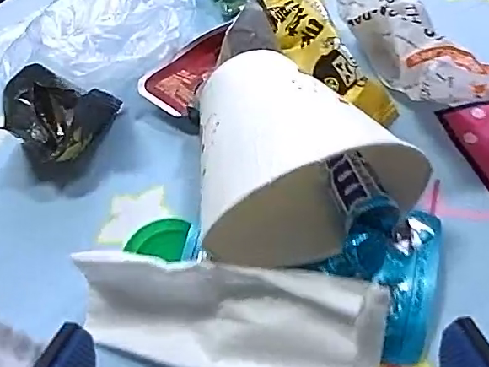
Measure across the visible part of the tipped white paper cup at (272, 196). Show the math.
True size ≈ 7.2 cm
Endpoints: (226, 262), (341, 98)
Size in pixels = √((341 − 226)² + (262 − 98)²) = 200 px
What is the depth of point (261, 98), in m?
0.19
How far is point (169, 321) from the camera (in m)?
0.19
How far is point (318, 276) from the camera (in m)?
0.17
